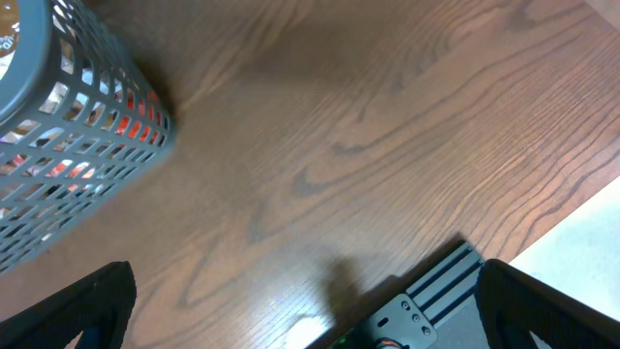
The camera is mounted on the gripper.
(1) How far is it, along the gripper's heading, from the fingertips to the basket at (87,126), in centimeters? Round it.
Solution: 21 centimeters
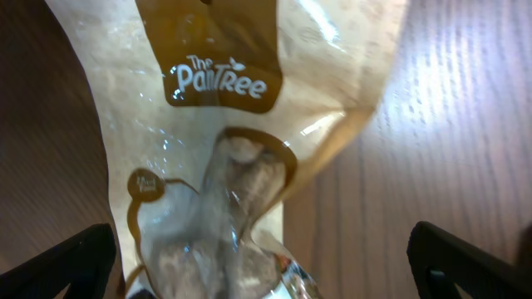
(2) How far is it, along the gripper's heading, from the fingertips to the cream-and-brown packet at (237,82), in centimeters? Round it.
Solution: 5 centimeters
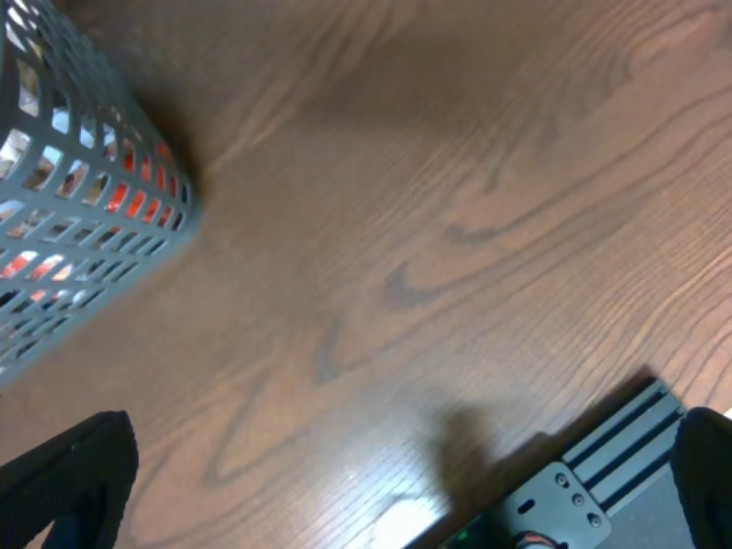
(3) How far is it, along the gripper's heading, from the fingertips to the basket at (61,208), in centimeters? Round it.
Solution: 21 centimeters
